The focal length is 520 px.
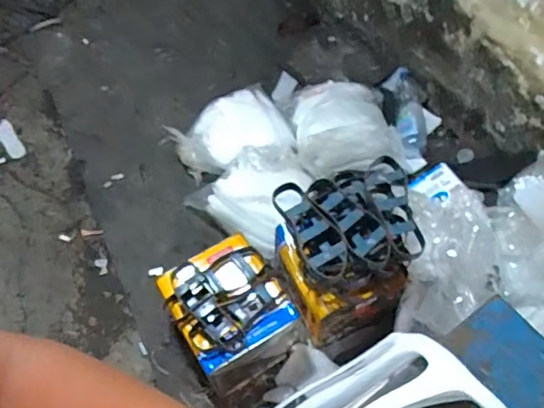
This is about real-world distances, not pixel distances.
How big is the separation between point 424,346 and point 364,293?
1.899 feet

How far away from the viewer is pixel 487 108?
150.9 centimetres

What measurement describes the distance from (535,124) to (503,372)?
0.993 metres

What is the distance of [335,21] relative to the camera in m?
1.930

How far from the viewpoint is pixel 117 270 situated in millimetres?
1479

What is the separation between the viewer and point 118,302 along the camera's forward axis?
4.682ft

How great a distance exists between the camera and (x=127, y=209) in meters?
1.593

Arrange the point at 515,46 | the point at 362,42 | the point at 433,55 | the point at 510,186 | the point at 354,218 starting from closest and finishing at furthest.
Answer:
the point at 354,218
the point at 510,186
the point at 515,46
the point at 433,55
the point at 362,42

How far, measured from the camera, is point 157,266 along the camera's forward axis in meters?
1.452

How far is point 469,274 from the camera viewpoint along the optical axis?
3.884 ft

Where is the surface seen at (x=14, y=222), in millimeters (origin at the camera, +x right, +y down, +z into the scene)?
(-784, 57, 1585)

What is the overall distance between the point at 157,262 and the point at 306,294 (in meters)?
0.523

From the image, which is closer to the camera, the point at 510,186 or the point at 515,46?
the point at 510,186

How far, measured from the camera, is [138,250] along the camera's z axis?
5.076 ft

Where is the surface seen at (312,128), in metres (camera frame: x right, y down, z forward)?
(0.115, -0.212, 1.466)

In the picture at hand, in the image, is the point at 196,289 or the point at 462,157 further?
the point at 462,157

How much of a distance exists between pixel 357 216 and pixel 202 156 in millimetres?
691

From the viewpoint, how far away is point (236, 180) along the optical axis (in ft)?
4.755

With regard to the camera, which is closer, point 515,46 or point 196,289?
point 196,289

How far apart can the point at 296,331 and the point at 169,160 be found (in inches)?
27.34

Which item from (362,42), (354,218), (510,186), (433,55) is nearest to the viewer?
(354,218)

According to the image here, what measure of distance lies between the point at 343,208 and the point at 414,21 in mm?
804

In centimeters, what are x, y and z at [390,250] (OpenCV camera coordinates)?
(23.7, 9.3, 104.0)
